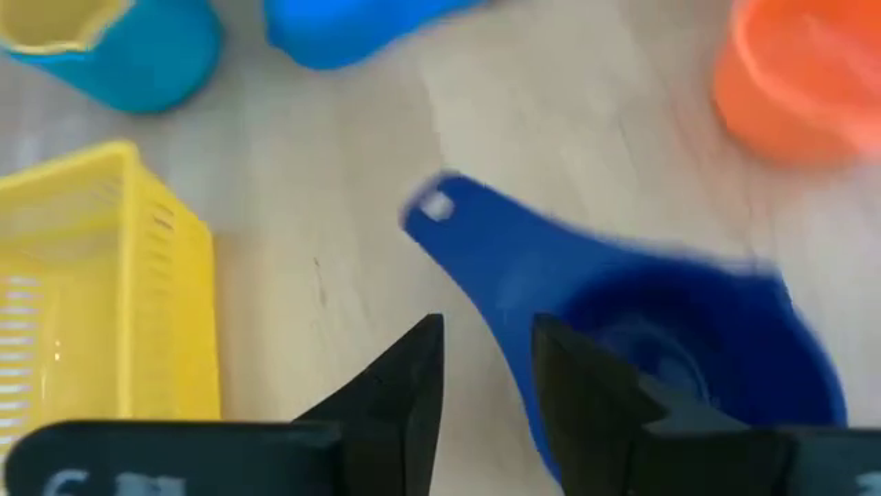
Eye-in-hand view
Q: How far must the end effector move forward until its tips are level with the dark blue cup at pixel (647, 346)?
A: ~4.1 centimeters
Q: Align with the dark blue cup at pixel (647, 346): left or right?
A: Right
